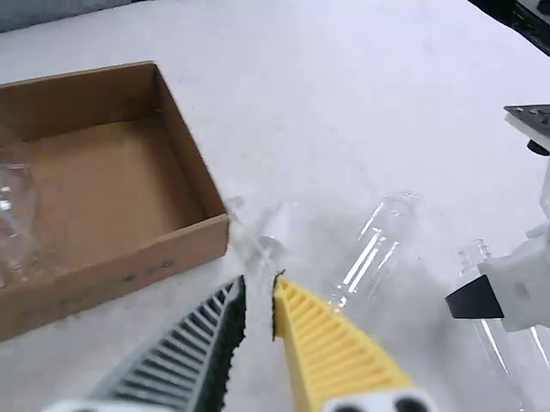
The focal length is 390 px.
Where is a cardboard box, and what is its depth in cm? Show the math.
Location: (103, 171)
Edge pixels: (39, 79), (120, 295)
Size in pixels = sqrt((120 - 39)**2 + (295 - 79)**2) = 231 px
True size ~ 16.3 cm
Depth = focal length * true size / size in pixels = 390 * 16.3 / 231 = 27.5 cm
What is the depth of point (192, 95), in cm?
35.3
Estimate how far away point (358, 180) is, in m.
0.33
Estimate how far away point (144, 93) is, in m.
0.33
